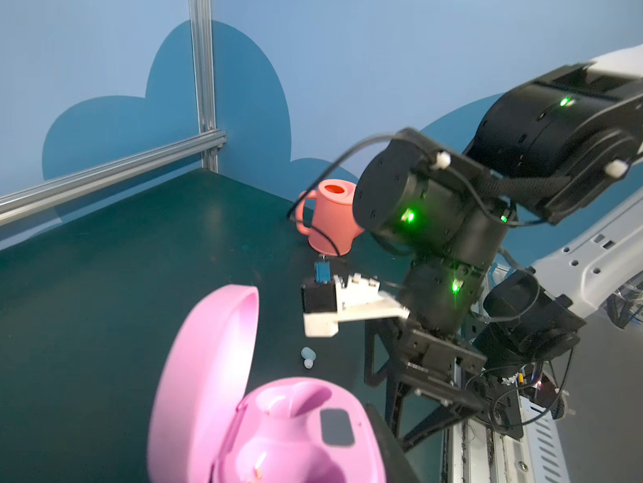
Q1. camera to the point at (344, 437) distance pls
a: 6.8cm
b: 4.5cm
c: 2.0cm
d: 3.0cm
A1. a: 6.8cm

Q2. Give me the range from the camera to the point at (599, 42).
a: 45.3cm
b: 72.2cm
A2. a: 45.3cm

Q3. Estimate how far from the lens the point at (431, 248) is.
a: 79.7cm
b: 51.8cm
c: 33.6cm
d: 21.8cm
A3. d: 21.8cm

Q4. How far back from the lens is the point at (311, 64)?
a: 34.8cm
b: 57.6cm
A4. b: 57.6cm

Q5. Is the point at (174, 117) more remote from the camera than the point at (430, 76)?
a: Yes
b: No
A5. a: Yes

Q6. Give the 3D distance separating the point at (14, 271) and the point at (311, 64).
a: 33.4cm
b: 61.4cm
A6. b: 61.4cm

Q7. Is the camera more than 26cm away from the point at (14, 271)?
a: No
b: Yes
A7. b: Yes

